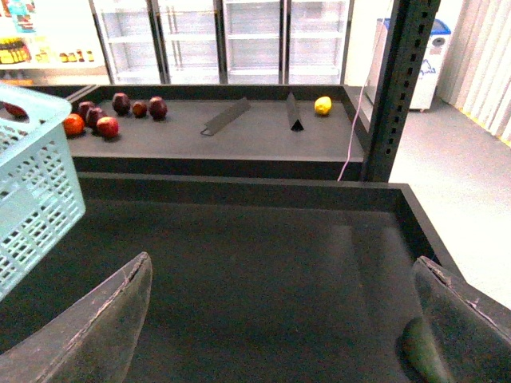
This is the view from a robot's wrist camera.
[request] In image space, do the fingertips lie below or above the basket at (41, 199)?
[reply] below
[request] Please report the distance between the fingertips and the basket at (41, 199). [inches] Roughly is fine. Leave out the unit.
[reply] 17
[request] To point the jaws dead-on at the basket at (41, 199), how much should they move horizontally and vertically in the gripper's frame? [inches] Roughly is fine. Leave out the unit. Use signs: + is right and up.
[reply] (-12, -6)
